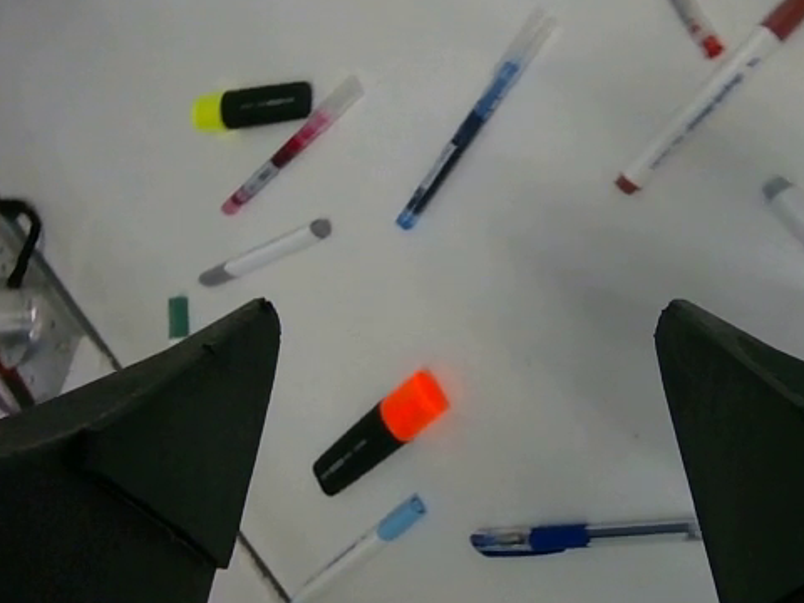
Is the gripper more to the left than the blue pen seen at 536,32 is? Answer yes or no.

Yes.

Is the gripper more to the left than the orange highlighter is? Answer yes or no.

No.

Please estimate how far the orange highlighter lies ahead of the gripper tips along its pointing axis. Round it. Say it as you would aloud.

Eight centimetres.

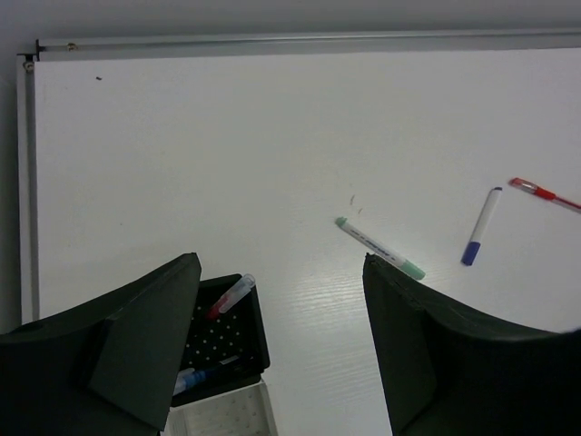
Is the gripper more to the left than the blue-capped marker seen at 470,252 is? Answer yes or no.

Yes.

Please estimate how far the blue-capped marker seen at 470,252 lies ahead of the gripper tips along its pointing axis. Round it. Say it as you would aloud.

Seventeen centimetres.

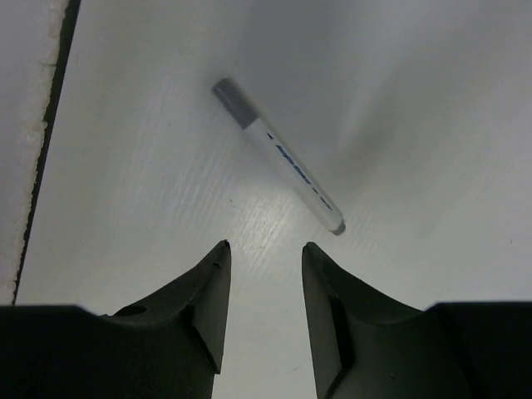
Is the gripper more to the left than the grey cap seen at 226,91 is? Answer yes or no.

No.

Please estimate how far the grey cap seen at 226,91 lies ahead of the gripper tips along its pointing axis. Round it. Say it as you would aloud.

Nine centimetres.

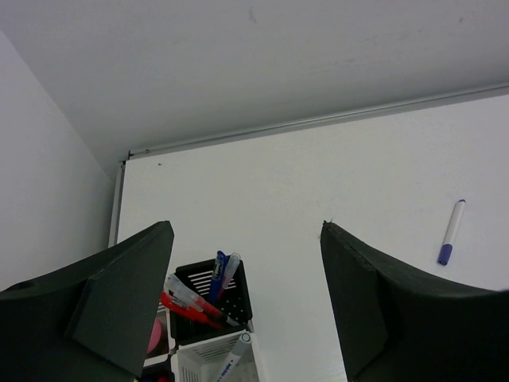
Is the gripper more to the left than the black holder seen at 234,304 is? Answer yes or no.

No.

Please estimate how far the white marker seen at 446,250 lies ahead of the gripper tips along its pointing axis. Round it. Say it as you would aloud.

Fourteen centimetres.

